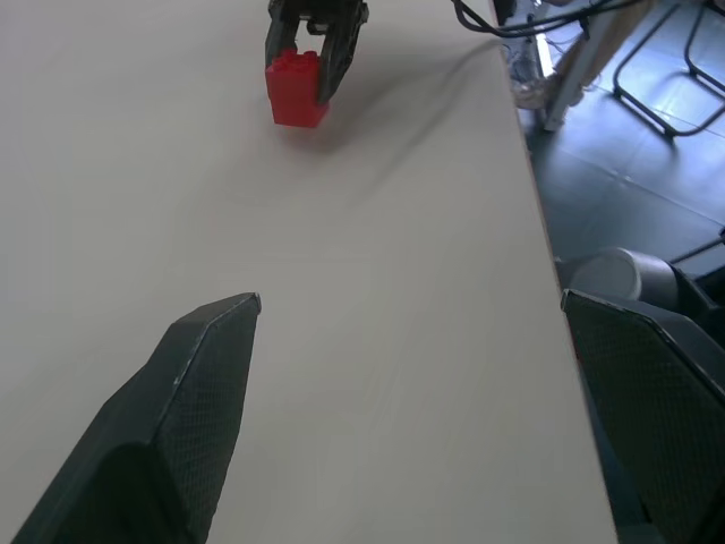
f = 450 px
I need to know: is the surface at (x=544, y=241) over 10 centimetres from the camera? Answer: yes
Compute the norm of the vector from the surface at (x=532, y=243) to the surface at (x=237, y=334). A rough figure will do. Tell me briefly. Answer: Straight line: 21 centimetres.
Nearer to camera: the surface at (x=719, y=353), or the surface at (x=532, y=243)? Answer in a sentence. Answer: I'd say the surface at (x=719, y=353).
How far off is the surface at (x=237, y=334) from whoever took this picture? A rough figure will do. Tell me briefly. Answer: Around 9 centimetres.
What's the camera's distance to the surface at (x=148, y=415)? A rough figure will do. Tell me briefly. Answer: Around 6 centimetres.
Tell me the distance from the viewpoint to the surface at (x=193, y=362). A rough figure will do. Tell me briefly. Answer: Roughly 7 centimetres from the viewpoint.
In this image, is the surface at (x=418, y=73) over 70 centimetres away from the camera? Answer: no
